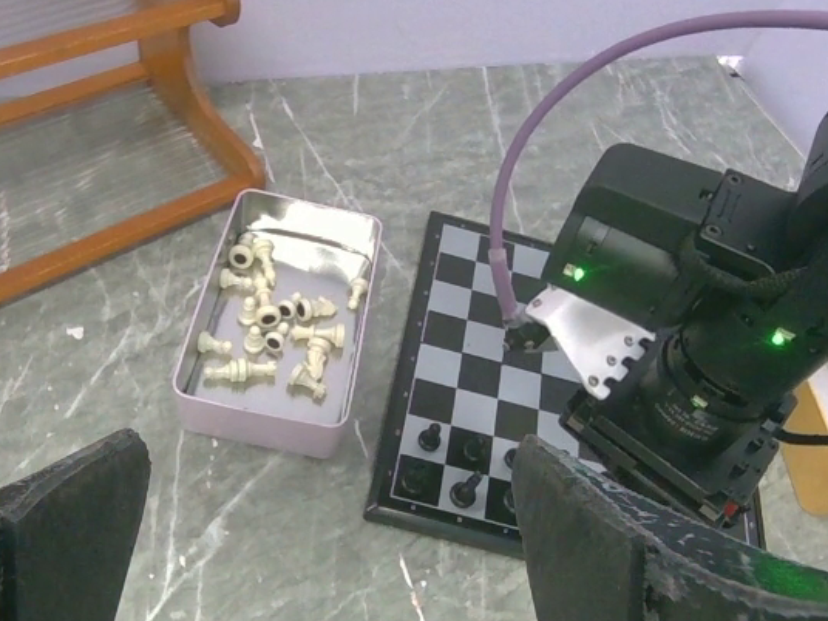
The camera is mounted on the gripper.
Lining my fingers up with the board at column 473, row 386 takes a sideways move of 3.6 inches to the right.
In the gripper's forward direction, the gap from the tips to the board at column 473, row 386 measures 8.7 inches.
